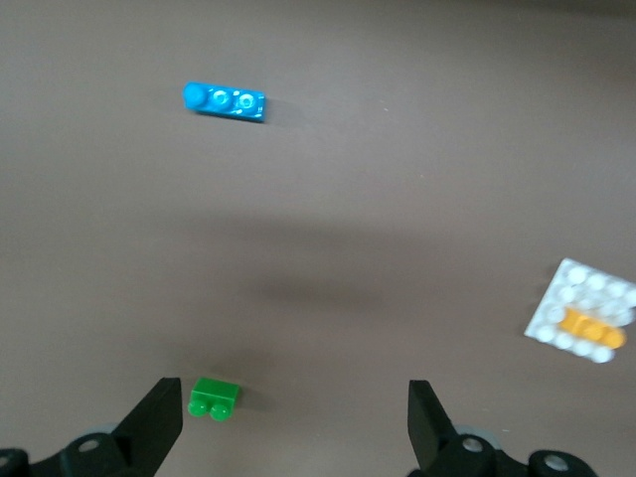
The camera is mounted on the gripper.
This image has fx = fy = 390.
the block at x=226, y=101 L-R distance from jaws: left: 0.11 m
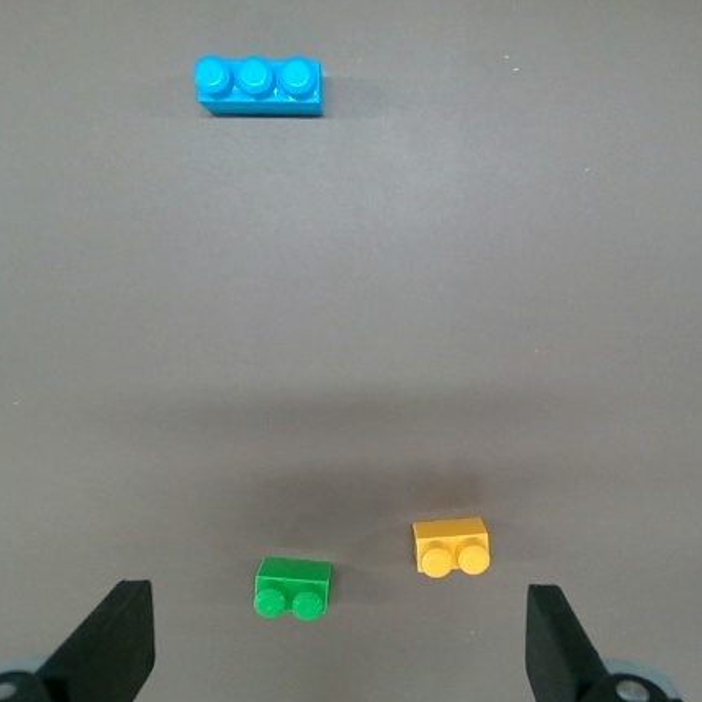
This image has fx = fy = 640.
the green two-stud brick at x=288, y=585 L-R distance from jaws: left: 0.07 m
